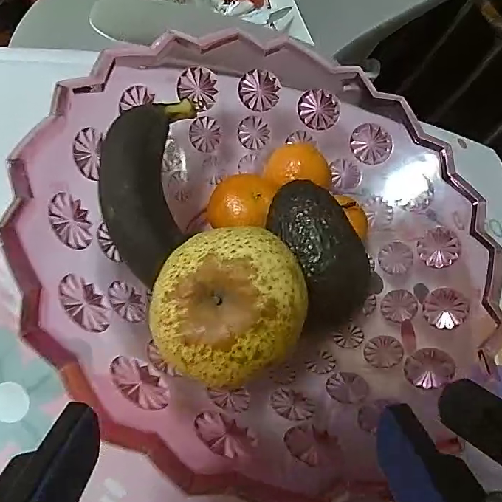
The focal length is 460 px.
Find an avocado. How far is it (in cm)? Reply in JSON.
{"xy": [320, 251], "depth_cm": 21.7}
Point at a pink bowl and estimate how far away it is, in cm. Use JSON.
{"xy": [58, 266], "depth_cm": 18.3}
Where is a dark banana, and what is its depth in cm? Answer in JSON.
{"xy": [128, 192], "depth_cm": 21.0}
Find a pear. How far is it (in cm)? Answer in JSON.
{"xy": [228, 306], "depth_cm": 17.8}
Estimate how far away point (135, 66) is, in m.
0.229
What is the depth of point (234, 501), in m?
0.216
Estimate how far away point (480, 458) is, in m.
0.267
